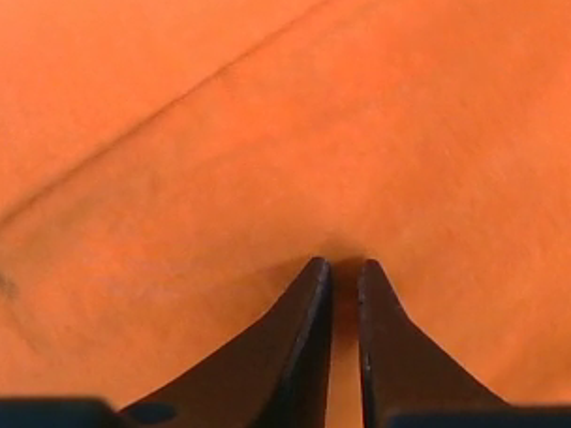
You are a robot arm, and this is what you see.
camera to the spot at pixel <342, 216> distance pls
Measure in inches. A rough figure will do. roughly 6 inches
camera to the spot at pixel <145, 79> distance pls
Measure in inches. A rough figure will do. roughly 6 inches
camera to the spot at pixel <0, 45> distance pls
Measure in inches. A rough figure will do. roughly 5 inches
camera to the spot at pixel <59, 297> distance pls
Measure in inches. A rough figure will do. roughly 6 inches
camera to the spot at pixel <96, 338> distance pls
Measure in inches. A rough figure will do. roughly 6 inches
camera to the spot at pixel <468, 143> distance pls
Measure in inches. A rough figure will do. roughly 6 inches
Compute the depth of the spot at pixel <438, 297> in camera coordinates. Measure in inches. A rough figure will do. roughly 6 inches
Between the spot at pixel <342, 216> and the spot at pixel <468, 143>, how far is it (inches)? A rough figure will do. roughly 1 inch
